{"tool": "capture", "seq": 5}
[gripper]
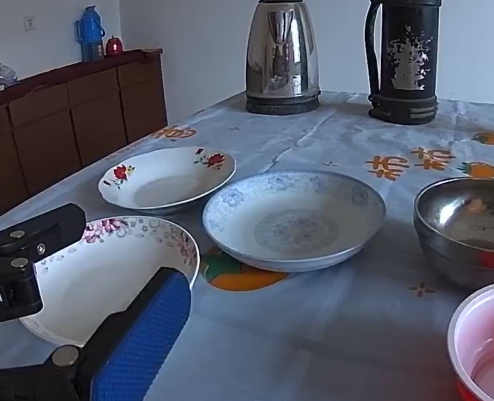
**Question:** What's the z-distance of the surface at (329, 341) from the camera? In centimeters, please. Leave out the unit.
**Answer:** 26.7

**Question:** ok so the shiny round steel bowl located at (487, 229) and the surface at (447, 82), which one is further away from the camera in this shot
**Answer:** surface at (447, 82)

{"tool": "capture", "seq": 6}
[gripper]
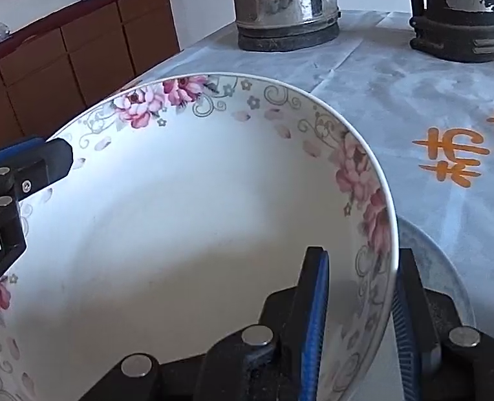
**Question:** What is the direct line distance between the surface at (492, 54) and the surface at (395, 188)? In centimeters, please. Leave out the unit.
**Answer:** 28.3

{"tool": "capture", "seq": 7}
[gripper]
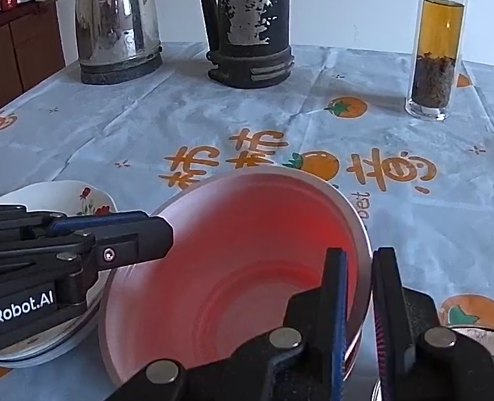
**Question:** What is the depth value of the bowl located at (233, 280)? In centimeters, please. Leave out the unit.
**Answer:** 18.1

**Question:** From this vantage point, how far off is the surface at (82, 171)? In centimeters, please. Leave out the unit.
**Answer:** 42.5

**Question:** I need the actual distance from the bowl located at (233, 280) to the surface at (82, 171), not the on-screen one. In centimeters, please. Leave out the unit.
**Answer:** 31.2

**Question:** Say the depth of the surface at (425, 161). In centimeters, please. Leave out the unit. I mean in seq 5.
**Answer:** 51.2

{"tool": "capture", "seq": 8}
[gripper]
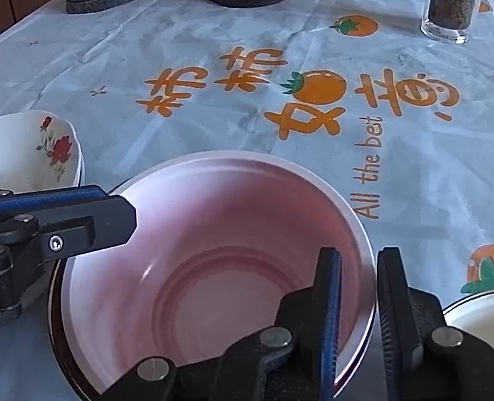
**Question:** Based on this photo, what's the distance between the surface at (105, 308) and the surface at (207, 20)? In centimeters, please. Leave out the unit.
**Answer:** 39.6

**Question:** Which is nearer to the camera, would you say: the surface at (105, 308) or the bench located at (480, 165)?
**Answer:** surface at (105, 308)

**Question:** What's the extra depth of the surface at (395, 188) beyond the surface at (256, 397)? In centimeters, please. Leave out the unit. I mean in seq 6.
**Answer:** 19.5

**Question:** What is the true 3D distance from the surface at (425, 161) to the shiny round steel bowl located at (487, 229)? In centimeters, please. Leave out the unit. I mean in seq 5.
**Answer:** 23.3

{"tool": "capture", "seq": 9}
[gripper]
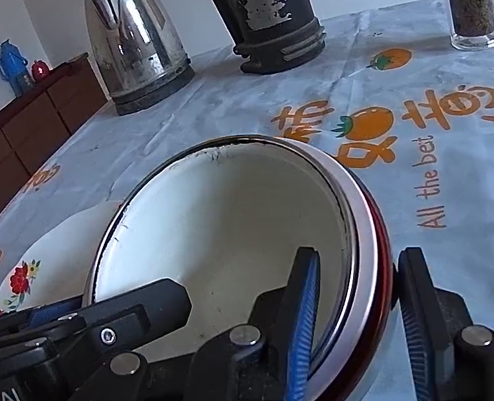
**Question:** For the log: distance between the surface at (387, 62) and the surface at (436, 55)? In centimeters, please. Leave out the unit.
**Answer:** 5.9

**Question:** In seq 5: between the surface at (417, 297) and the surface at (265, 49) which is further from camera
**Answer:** surface at (265, 49)

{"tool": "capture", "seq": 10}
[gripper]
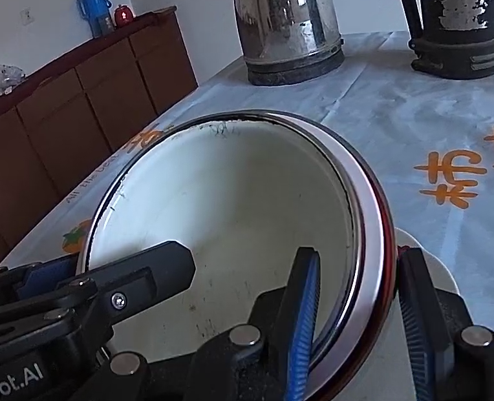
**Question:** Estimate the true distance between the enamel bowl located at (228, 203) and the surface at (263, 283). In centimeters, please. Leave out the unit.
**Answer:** 3.7

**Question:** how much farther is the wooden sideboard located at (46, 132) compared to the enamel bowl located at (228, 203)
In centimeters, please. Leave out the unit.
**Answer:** 164.6

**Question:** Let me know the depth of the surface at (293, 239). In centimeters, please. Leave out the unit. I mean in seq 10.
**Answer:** 15.8

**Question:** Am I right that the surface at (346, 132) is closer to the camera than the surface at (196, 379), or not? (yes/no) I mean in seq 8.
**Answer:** No.

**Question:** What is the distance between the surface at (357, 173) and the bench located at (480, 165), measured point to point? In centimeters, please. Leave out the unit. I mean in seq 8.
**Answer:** 9.0

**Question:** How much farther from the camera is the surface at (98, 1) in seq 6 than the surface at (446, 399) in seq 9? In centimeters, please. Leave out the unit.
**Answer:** 185.7

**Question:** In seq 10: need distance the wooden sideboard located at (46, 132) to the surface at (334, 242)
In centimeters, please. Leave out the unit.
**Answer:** 202.1

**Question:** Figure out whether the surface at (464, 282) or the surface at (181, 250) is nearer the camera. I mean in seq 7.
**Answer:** surface at (181, 250)

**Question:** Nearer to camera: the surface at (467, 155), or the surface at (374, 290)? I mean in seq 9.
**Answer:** surface at (374, 290)

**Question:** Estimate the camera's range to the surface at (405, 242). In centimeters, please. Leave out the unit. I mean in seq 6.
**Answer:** 19.4

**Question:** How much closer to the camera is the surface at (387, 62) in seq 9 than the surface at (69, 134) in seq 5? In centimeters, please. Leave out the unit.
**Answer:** 168.8

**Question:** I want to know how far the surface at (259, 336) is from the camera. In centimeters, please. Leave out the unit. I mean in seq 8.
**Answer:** 8.5

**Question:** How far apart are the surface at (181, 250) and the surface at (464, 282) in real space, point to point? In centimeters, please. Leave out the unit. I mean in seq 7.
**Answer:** 20.9

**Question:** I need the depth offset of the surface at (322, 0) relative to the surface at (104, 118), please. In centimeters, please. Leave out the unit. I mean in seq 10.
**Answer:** -156.2

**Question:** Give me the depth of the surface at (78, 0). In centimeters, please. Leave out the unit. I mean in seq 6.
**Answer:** 216.8

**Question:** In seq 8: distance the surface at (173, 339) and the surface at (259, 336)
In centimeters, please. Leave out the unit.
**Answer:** 9.7

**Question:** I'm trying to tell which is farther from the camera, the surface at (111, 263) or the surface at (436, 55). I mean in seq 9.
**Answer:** surface at (436, 55)

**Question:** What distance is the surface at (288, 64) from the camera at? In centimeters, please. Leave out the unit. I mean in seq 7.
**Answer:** 57.5

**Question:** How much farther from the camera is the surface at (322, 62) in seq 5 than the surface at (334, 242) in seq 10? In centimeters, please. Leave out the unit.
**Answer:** 188.9

